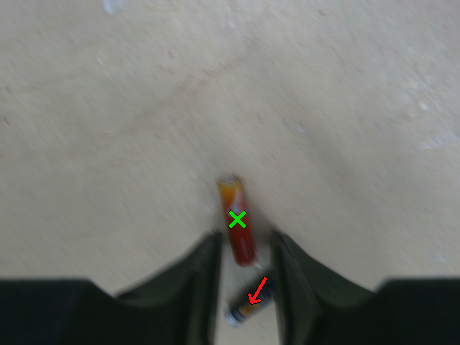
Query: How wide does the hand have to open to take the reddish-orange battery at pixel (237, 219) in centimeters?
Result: 1.1
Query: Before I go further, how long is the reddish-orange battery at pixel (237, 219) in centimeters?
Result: 4.4
